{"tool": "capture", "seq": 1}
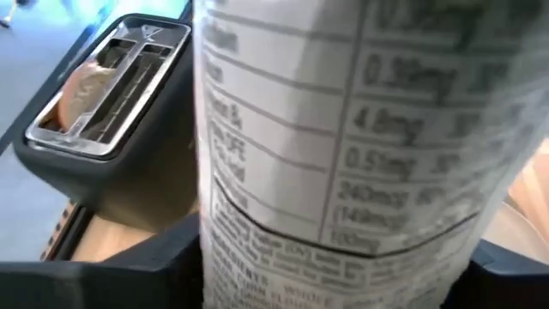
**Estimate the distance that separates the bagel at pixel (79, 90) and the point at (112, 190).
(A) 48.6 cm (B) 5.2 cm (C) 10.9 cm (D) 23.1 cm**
C

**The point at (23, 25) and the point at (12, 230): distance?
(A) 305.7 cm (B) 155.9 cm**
B

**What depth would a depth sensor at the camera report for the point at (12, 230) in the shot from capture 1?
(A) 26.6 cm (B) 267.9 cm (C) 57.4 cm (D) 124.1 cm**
D

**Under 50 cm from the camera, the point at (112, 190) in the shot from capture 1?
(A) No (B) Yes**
B

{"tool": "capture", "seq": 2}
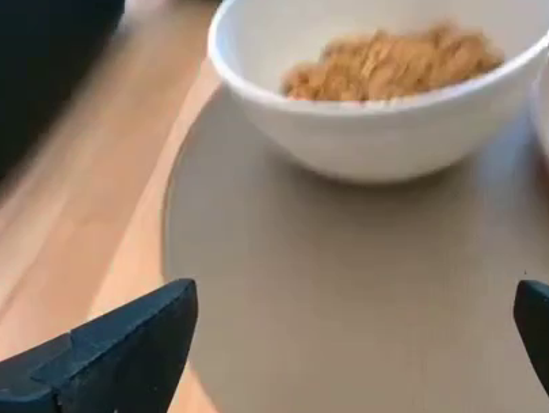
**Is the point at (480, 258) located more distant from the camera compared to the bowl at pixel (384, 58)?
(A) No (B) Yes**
A

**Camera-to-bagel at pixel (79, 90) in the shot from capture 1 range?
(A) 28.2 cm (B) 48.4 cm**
A

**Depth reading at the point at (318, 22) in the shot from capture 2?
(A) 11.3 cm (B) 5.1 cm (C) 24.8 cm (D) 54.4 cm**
C

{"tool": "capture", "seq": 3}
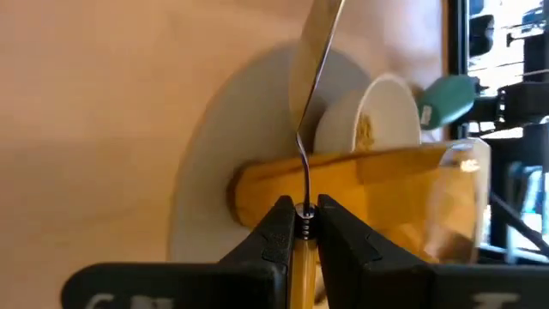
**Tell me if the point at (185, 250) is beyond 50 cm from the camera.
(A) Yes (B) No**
B

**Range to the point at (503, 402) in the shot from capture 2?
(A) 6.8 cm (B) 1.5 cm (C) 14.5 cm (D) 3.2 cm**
C

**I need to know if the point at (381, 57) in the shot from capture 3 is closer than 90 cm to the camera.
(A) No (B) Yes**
B

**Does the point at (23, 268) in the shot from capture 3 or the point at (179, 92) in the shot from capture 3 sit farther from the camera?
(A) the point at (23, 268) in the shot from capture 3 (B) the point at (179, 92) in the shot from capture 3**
B

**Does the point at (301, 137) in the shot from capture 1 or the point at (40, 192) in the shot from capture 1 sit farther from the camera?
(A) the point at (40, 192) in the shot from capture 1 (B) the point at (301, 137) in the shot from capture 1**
A

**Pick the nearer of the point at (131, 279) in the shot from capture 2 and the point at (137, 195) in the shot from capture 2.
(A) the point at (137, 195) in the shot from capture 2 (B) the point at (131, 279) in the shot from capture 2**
B

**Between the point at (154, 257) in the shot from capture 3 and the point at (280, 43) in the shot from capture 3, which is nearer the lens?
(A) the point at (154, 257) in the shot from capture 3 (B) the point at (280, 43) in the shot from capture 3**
A

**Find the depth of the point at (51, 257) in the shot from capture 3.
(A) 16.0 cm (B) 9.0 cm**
A

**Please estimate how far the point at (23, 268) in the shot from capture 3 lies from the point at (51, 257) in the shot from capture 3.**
1.2 cm

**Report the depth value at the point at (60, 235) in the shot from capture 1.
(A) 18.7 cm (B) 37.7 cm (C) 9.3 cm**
B

